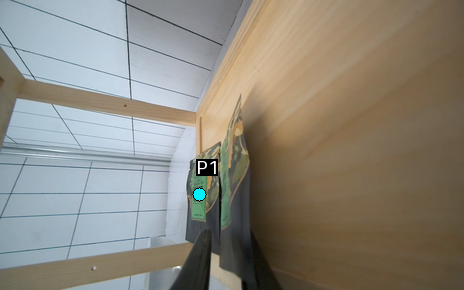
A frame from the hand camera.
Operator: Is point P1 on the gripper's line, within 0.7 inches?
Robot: No
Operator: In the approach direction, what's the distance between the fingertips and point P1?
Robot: 2.6 inches
